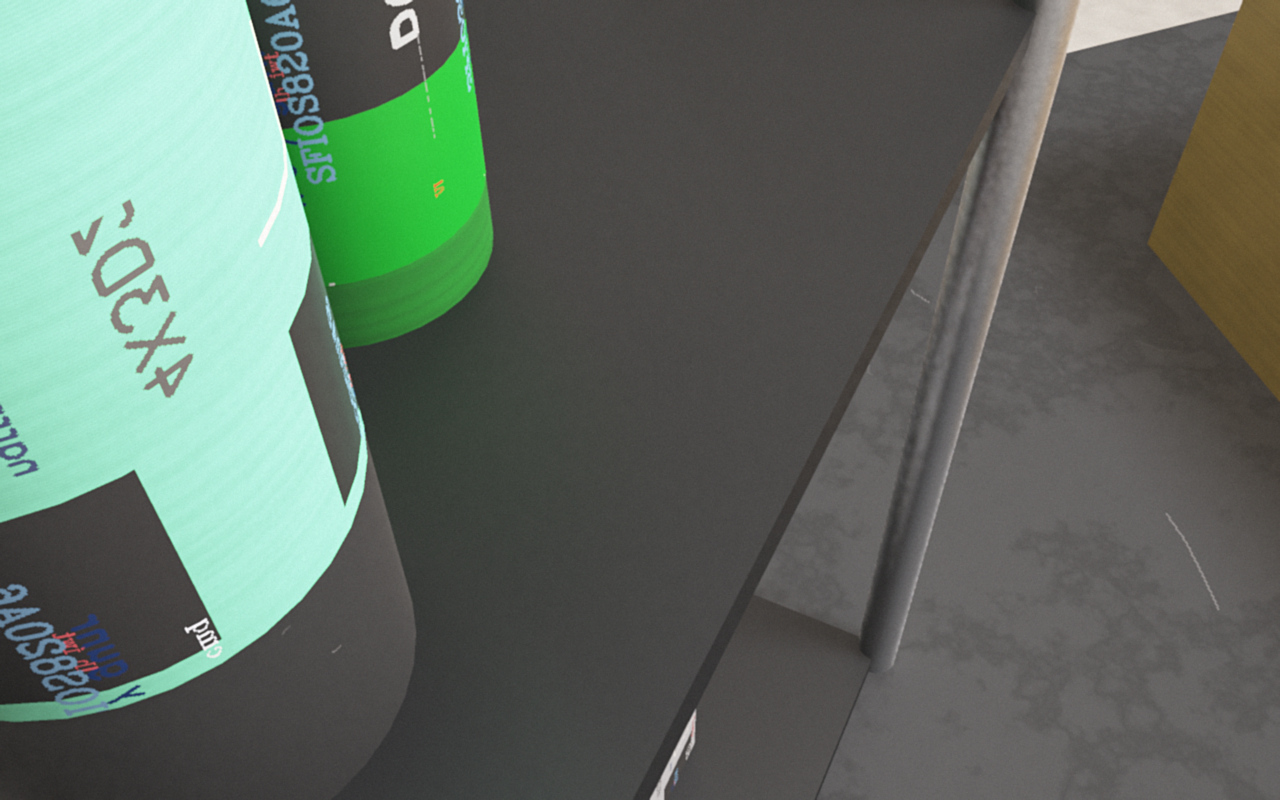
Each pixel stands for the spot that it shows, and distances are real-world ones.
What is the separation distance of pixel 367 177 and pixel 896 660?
39.7 cm

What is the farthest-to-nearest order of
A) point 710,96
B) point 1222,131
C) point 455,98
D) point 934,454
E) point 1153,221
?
point 1153,221, point 1222,131, point 934,454, point 710,96, point 455,98

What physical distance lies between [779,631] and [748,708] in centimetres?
4.0

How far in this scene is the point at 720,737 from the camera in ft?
1.603

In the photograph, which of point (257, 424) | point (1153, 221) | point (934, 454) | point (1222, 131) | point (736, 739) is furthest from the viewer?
point (1153, 221)

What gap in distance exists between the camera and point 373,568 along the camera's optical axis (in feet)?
0.484

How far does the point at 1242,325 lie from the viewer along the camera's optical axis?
2.098 ft

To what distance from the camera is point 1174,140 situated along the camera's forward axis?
0.777 meters

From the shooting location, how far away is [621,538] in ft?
0.606

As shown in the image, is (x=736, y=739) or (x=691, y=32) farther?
(x=736, y=739)

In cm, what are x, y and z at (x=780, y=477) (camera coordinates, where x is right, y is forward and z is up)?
(2.3, 19.2, -1.2)

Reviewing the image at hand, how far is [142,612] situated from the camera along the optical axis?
0.114 meters

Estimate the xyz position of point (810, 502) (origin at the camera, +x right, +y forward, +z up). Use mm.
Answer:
(83, 582, -50)

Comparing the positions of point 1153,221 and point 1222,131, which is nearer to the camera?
point 1222,131

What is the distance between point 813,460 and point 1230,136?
20.63 inches

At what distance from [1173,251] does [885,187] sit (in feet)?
1.684

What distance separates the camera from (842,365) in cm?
20.9

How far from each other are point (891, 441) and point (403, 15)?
467 mm

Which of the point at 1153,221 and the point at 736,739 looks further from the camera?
the point at 1153,221

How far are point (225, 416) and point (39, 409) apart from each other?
0.017 metres

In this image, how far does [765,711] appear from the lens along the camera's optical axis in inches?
19.54

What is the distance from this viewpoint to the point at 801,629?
1.714 feet

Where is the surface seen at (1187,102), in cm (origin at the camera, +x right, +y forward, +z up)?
(36.9, 80.6, 20.1)
